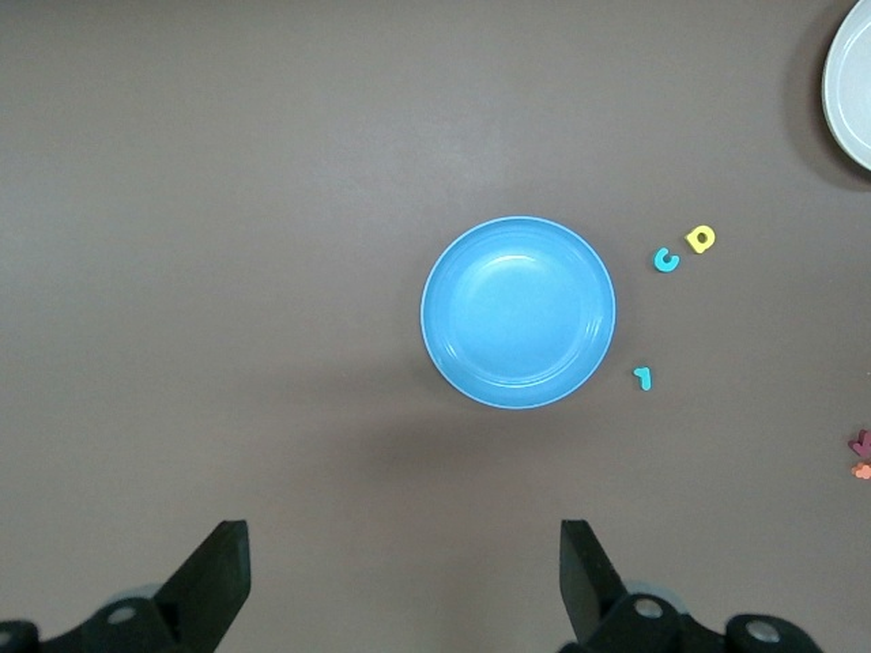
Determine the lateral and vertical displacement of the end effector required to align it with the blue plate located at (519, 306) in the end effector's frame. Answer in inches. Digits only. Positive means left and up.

(-3.7, 2.2)

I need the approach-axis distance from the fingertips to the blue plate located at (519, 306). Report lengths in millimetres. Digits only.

396

